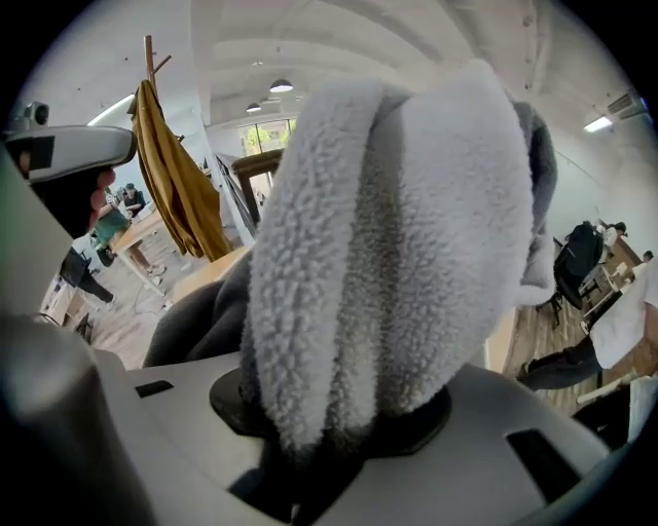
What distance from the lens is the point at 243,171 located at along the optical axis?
1.591 feet

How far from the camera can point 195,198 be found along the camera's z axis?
480 millimetres

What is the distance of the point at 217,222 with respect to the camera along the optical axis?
61.2 cm

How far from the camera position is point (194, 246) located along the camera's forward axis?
0.572 m
